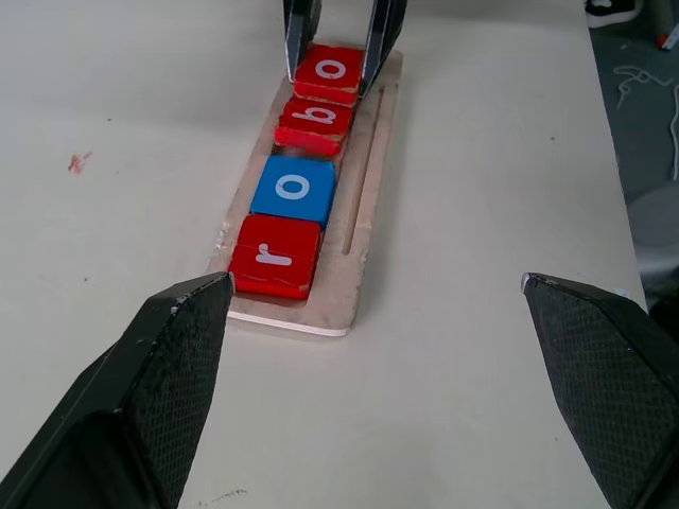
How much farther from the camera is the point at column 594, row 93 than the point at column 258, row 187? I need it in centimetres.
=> I'd say 5.4 centimetres.
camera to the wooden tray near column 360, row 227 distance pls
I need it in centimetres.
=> 17.2 centimetres.
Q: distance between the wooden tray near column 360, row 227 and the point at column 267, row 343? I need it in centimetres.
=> They're about 5.9 centimetres apart.
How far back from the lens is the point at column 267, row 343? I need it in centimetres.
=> It's 15.1 centimetres away.
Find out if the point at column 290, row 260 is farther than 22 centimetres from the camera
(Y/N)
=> N
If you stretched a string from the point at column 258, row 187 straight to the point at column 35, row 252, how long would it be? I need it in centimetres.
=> About 9.2 centimetres.
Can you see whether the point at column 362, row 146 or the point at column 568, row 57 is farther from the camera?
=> The point at column 568, row 57, by depth.
